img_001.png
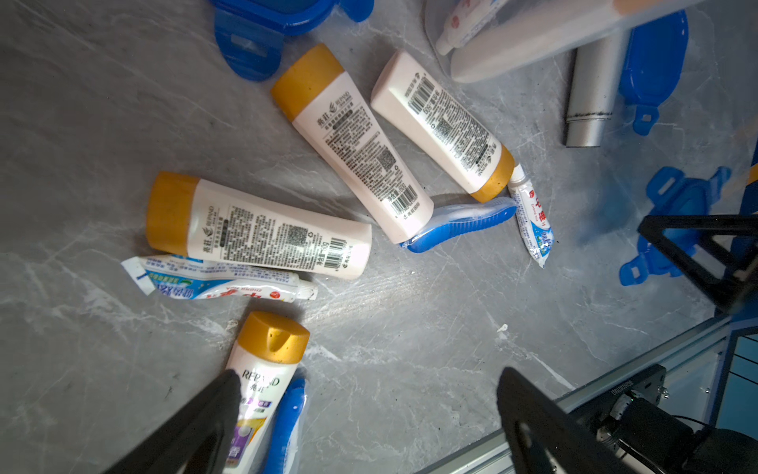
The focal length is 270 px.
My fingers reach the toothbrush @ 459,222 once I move 3 in to the right, 0 in up and 5 in forward.
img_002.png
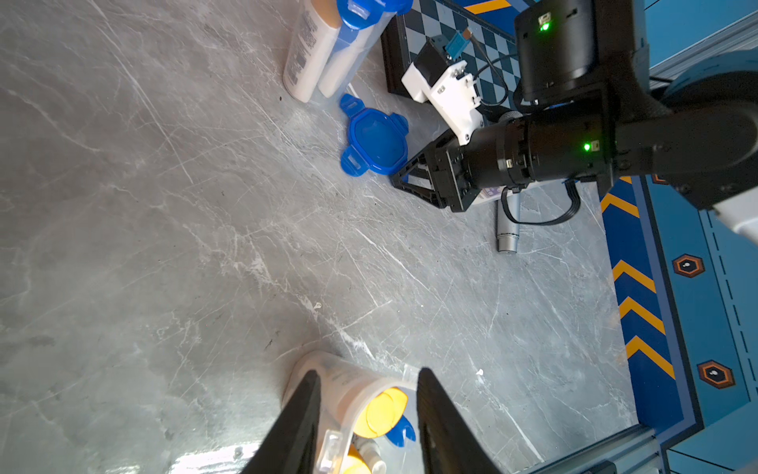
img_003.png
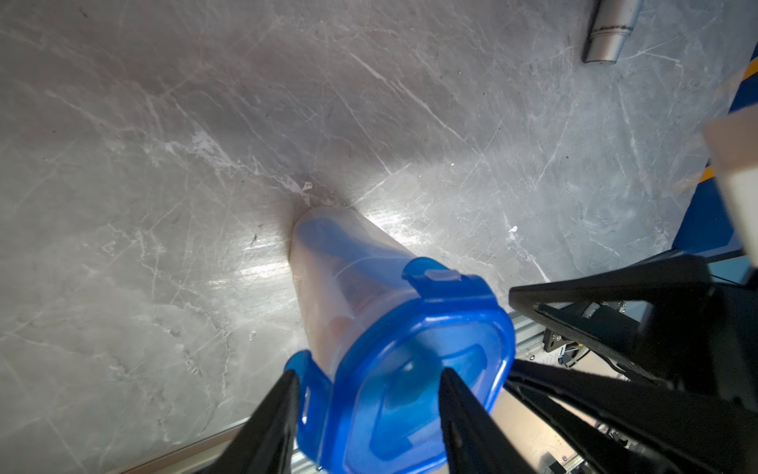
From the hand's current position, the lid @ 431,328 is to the right.
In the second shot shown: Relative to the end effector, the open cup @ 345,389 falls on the left.
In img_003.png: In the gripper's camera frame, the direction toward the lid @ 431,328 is up.
